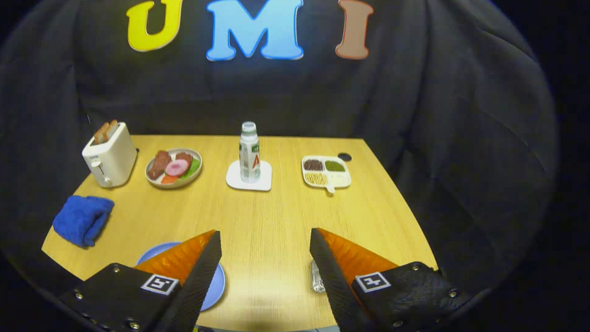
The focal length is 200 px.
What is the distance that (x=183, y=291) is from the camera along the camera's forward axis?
2.39 inches

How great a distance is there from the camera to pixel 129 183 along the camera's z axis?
1.666ft

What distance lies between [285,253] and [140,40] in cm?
100.5

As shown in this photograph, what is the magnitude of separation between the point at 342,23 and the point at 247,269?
93.0 cm

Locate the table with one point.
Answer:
(263,221)

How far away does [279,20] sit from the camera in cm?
53.8

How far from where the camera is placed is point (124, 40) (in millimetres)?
451

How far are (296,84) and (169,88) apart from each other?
1.724 ft

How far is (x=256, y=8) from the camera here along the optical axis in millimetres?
495

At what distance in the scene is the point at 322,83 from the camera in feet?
2.366

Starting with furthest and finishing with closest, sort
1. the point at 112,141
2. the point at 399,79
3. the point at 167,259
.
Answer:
the point at 399,79 > the point at 112,141 > the point at 167,259

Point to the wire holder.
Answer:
(317, 277)

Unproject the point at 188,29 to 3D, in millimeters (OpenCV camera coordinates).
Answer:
(-380, -592, 509)

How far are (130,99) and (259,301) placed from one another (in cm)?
100.7

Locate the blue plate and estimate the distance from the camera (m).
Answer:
(213,289), 0.292 m

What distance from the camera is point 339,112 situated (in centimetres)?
80.7

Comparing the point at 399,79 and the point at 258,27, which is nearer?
the point at 258,27

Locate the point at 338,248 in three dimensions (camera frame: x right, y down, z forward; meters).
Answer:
(0.029, 0.060, 0.116)

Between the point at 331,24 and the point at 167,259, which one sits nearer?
the point at 167,259

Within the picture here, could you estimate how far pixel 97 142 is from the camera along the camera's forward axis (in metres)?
0.409
